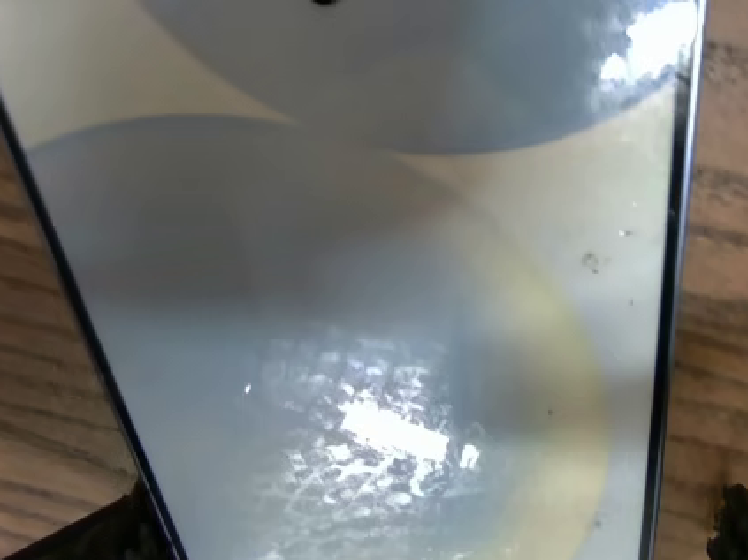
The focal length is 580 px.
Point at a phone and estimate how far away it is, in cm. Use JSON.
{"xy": [356, 186], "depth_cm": 6.9}
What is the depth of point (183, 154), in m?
0.068
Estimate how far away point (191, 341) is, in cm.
7.7
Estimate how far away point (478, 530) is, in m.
0.091
